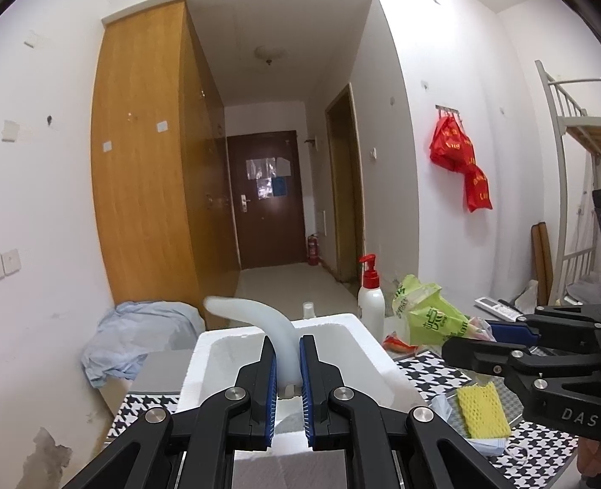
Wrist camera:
**Question:** The spot at pixel (179,230) is how far from the camera in feet?
**Answer:** 4.2

**Question:** For the green bag at (430,315) and the white foam box at (375,353), which is farther from the camera?
**Answer:** white foam box

**Question:** For this image, determine the depth of the spot at pixel (111,217). Measure in feet.
**Answer:** 3.9

**Question:** Judging from the image, how far is the spot at pixel (214,222) from the white foam box at (375,353) in feet?
**Answer:** 6.9

